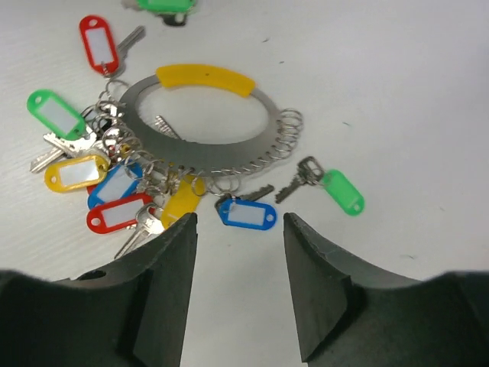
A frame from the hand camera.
I need the approach-axis distance from the fingertips to the green tag at (345, 194). [cm] Number only. 7.7
How far is the yellow tag at (69, 175) beyond where the jaws currently end, along the gripper axis? [cm] Number only. 6.3
Fingertips to the blue tag at (238, 213), what's the distance? [cm] Number only. 9.6
How far ahead along the tool axis is the red tag at (101, 49) from the TCP? [cm] Number only. 14.7
